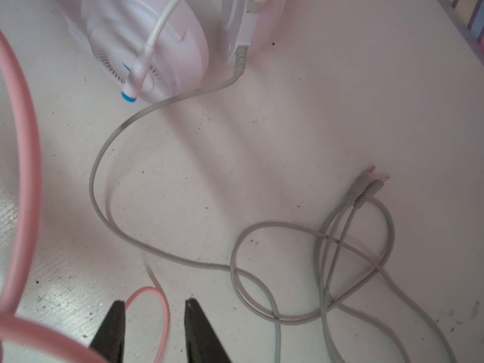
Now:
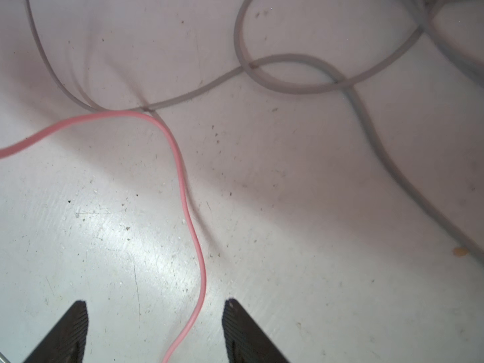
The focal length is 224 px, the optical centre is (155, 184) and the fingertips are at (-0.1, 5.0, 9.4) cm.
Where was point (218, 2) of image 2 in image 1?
[234, 214]
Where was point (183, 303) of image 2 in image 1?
out of view
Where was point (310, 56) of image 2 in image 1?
[267, 288]
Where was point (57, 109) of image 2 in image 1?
[69, 194]
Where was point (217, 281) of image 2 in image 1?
out of view
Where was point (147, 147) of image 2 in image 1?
[136, 278]
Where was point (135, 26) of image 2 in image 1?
[173, 183]
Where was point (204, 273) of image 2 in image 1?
out of view
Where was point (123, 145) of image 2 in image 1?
[116, 265]
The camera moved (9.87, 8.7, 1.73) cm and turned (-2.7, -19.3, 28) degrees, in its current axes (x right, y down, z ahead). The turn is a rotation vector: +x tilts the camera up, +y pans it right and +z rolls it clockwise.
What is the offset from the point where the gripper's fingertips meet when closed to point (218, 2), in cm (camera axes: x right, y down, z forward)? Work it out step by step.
In image 1: (234, 214)
Lens distortion: small, but non-square pixels can throw off triangulation
Estimated depth: about 16.4 cm
Right of the camera: about 4.7 cm
Down from the camera: about -12.5 cm
From the fingertips = (right, down, depth) - fingertips = (4.7, -12.5, 16.4) - (-0.1, 5.0, 9.4) = (4.8, -17.5, 7.0) cm
Between the fingers? no
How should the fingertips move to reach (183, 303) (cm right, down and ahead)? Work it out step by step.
In image 1: out of view, so can't triangulate
Estimated depth: about 19.1 cm
Right of the camera: about 2.4 cm
Down from the camera: about 9.5 cm
From the fingertips = (right, down, depth) - fingertips = (2.4, 9.5, 19.1) - (-0.1, 5.0, 9.4) = (2.5, 4.5, 9.7) cm
Between the fingers? no
